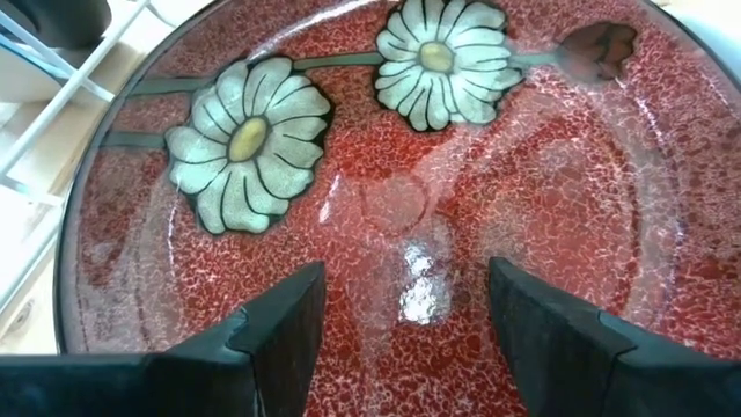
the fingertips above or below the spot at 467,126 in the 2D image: below
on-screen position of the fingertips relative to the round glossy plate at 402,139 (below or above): below
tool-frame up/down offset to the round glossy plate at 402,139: up 3.4 cm
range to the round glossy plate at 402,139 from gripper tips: 5.1 cm
